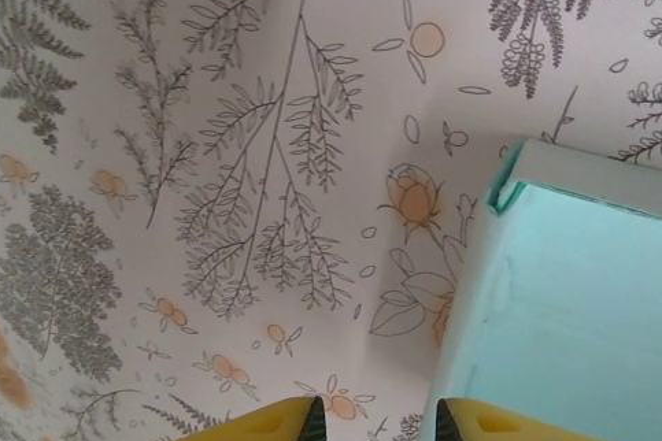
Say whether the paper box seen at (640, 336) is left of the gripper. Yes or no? No
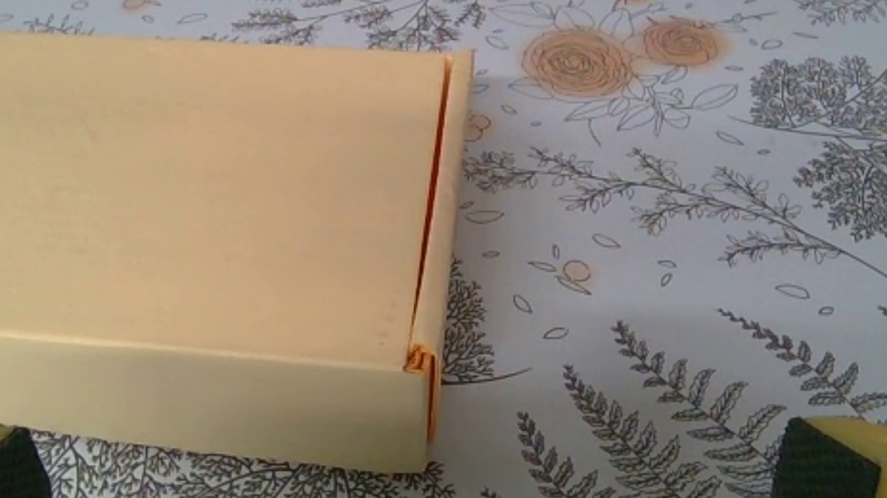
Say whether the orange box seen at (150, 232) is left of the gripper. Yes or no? Yes
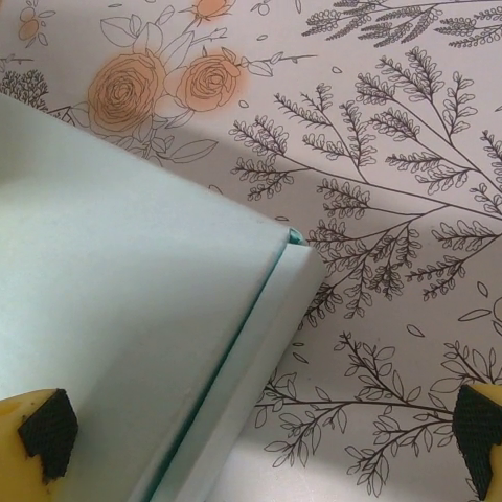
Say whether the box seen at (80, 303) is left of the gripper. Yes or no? Yes
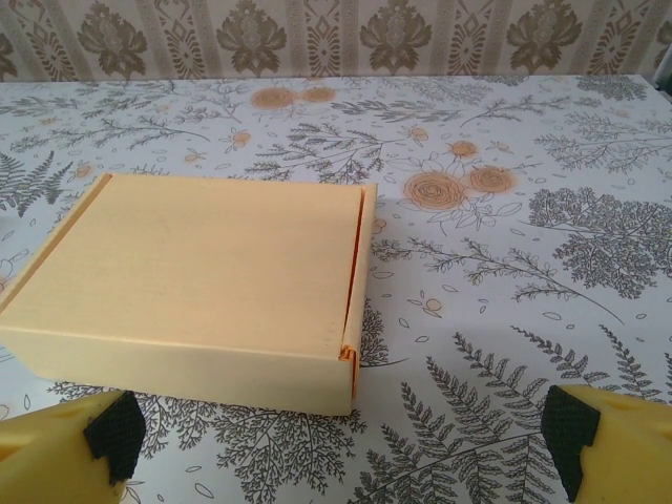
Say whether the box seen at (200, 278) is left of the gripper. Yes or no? Yes
